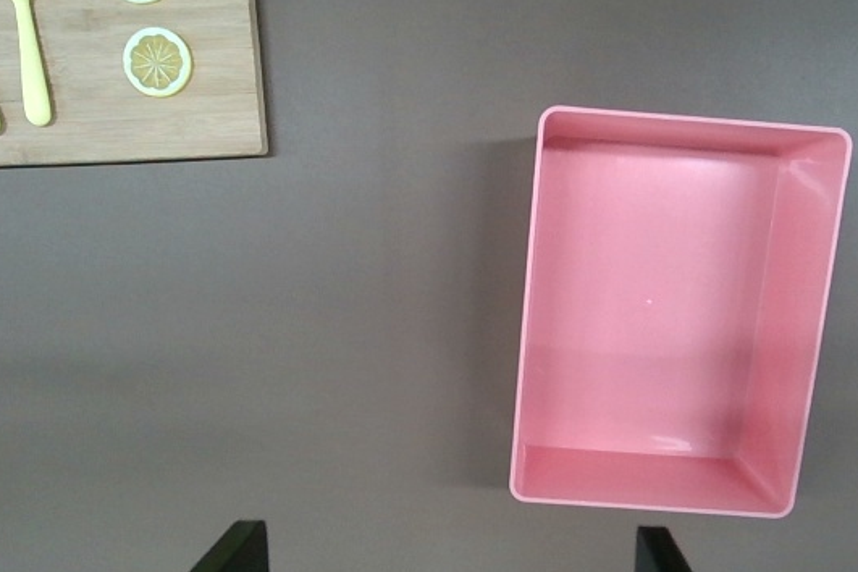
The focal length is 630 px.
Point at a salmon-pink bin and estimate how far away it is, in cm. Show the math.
Position in the image: (808, 325)
Edge pixels: (663, 509), (696, 118)
Size in pixels = sqrt((696 - 663)^2 + (509 - 118)^2) = 392 px
Actual size: about 32.4 cm
Distance = focal length * actual size / size in pixels = 630 * 32.4 / 392 = 52.1 cm
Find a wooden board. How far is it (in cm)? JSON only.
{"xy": [123, 121], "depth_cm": 56.3}
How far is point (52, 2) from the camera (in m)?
0.547
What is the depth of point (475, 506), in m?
0.632
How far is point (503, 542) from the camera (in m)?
0.638
